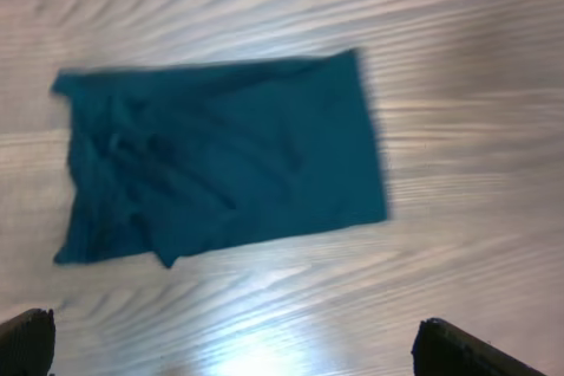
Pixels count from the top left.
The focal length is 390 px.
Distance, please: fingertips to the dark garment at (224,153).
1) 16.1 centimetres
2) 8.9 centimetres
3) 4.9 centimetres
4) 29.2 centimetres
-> 4
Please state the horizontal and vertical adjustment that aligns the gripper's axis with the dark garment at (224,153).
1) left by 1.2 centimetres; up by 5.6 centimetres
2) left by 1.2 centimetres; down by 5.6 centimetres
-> 2
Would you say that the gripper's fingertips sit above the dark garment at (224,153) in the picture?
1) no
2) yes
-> 1
